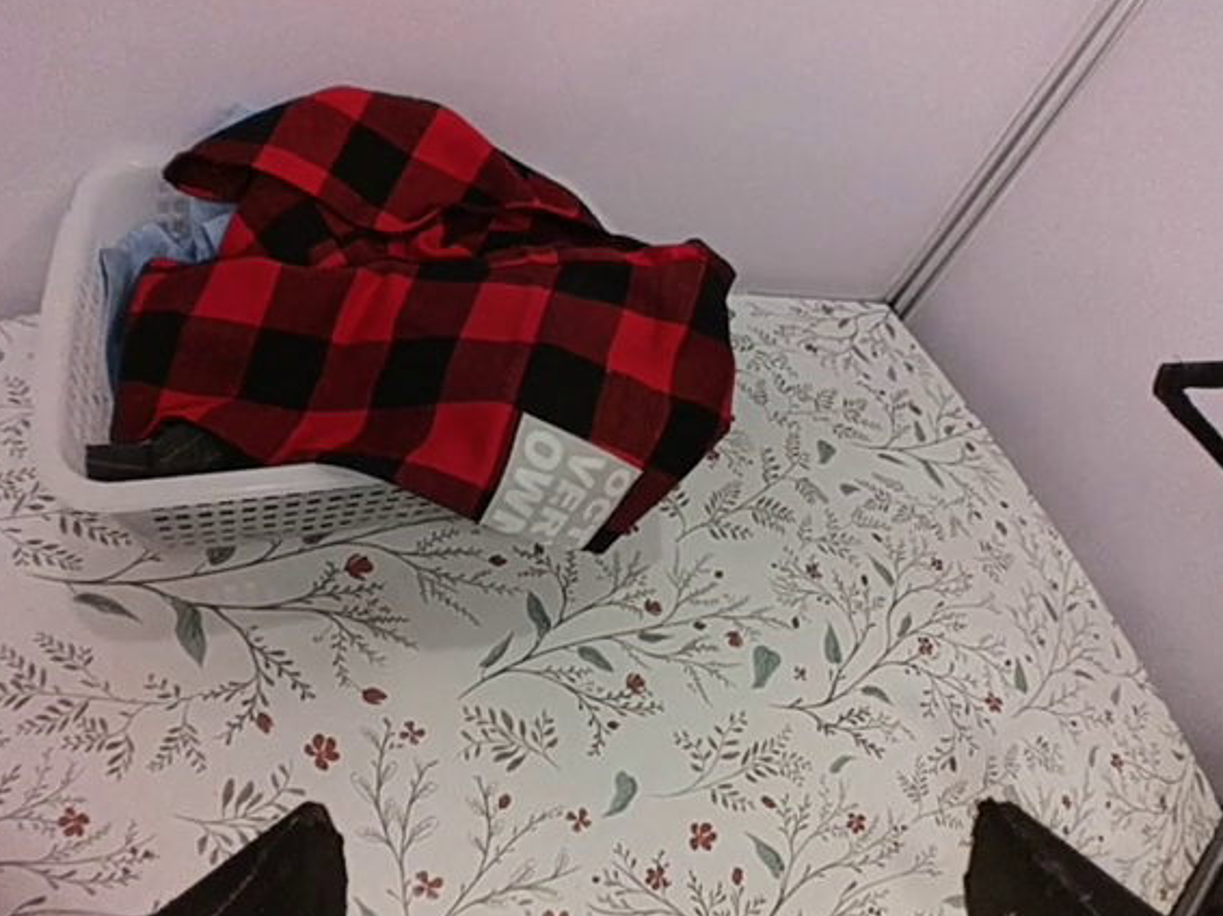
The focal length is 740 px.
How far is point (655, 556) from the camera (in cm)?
46.3
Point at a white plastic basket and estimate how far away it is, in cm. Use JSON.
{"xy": [68, 405], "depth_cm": 24.7}
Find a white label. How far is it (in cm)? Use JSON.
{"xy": [562, 485], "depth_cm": 31.4}
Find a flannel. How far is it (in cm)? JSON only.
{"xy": [409, 294], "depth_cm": 33.8}
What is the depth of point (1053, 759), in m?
0.494
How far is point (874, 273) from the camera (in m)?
0.823
